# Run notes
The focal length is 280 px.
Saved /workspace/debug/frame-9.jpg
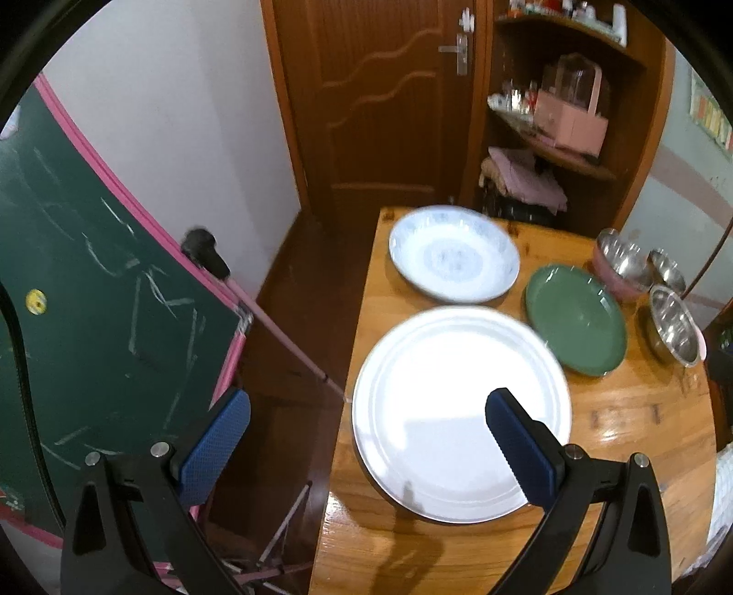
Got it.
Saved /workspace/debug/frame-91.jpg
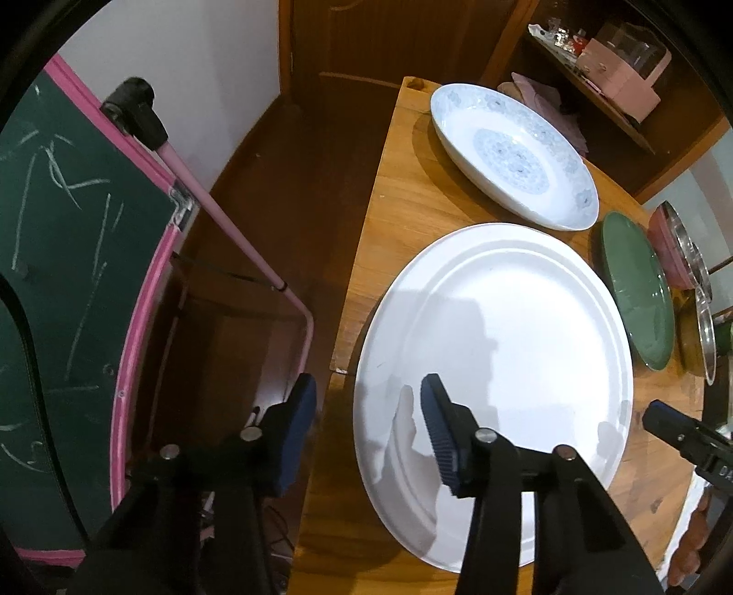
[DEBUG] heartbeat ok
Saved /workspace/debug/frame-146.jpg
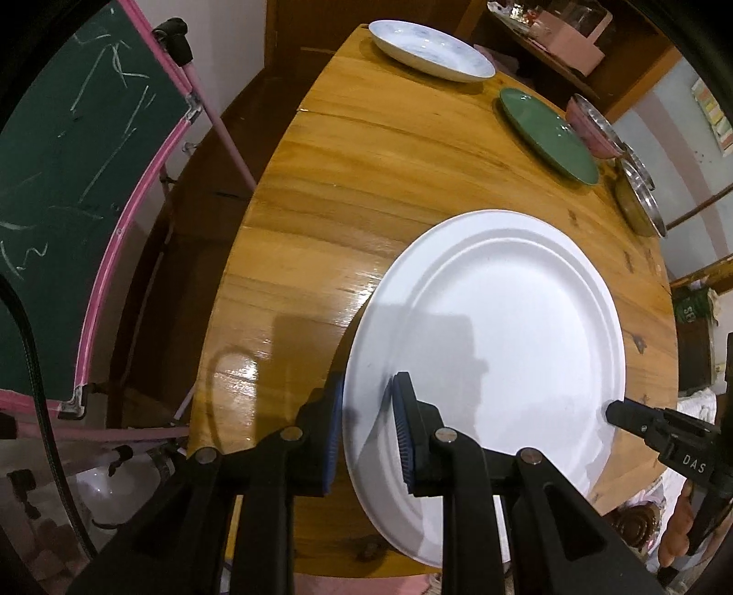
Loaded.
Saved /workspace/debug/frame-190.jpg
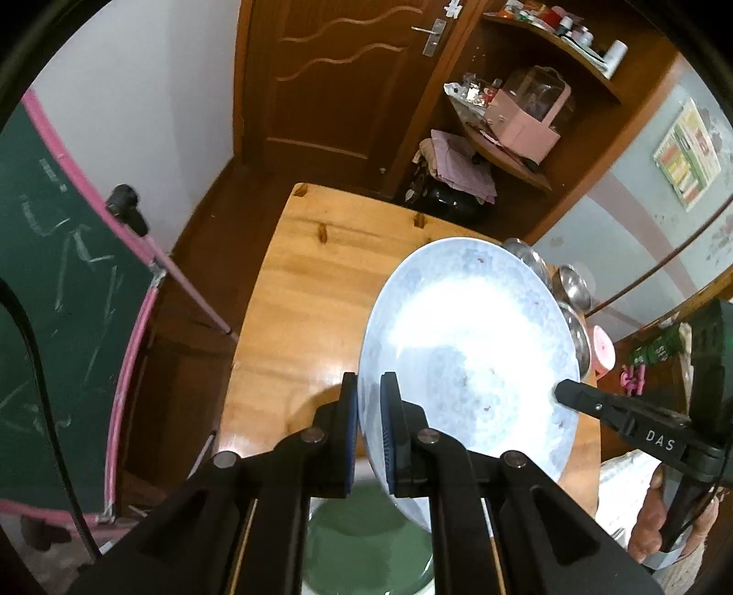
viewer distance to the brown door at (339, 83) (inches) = 36.7
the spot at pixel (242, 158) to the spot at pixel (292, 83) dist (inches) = 21.4
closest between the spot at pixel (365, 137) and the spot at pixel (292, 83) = spot at pixel (292, 83)
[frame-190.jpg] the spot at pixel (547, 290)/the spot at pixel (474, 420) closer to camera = spot at pixel (474, 420)
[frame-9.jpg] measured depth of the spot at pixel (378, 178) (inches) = 52.3
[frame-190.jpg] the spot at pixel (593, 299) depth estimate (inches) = 42.5
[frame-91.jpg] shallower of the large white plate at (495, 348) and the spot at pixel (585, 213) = large white plate at (495, 348)
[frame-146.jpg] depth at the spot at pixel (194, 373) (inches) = 28.0
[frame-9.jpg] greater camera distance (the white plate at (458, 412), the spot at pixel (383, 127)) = spot at pixel (383, 127)
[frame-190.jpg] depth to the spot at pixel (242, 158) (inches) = 51.1
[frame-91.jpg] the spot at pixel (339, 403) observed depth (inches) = 5.5
